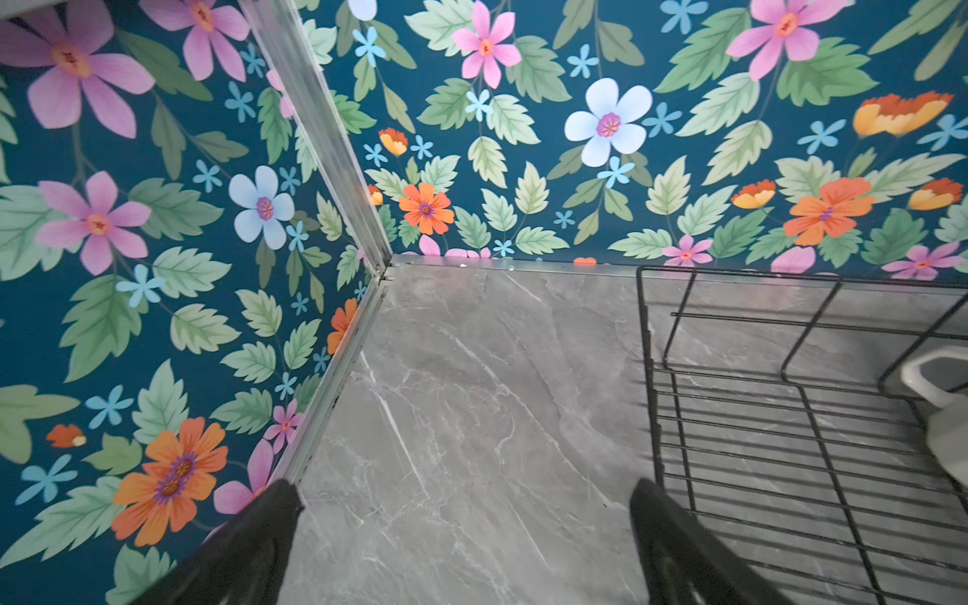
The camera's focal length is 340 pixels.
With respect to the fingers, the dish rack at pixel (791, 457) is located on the right.
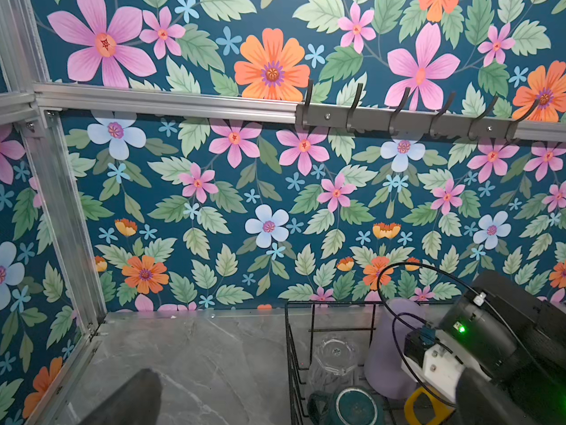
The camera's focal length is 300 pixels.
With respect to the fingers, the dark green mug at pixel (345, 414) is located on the right.
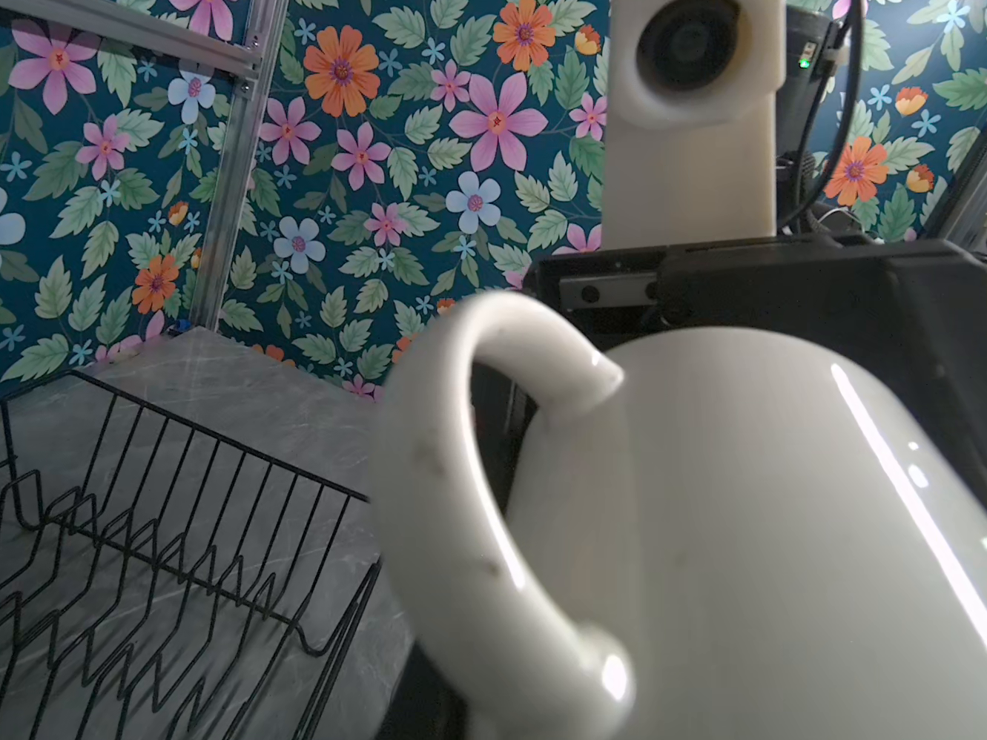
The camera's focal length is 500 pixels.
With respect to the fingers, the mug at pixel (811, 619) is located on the right.
